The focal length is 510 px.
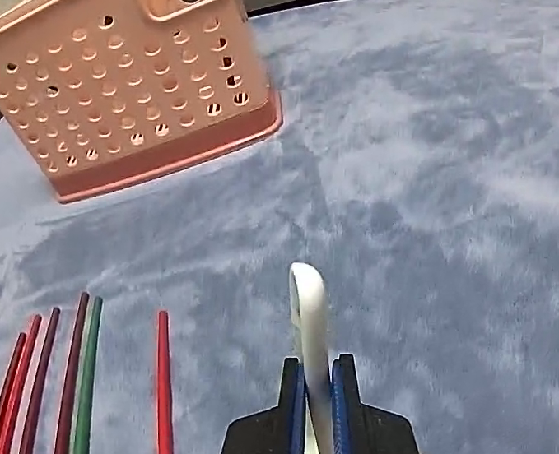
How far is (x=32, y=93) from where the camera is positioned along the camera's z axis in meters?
0.310

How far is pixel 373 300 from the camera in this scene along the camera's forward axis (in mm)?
222

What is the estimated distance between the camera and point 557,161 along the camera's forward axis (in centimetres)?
24.1

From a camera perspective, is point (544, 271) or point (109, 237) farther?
point (109, 237)

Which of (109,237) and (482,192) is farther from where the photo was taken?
(109,237)

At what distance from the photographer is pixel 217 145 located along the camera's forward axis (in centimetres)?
35.0

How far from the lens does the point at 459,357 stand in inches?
7.45

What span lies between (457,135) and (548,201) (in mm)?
73

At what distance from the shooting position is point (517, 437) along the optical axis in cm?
15.9

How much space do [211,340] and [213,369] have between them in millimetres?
16

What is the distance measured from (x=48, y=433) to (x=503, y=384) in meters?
0.212

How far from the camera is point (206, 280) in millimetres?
261

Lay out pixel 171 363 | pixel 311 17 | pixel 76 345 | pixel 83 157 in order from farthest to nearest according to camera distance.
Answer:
1. pixel 311 17
2. pixel 83 157
3. pixel 76 345
4. pixel 171 363

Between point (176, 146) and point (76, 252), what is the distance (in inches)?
3.92

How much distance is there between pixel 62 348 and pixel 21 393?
3.6 cm

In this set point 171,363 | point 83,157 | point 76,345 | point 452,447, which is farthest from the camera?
point 83,157

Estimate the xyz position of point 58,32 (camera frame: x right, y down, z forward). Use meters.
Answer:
(-0.138, -0.120, 0.279)

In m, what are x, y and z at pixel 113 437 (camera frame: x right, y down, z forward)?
(-0.078, 0.096, 0.213)

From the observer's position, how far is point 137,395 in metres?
0.226

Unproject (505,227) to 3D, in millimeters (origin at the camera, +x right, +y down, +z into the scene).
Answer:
(106, 0, 224)

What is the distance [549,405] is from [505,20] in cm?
34.1

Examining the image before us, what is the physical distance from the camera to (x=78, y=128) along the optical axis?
33.1 centimetres

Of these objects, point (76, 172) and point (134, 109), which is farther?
point (76, 172)
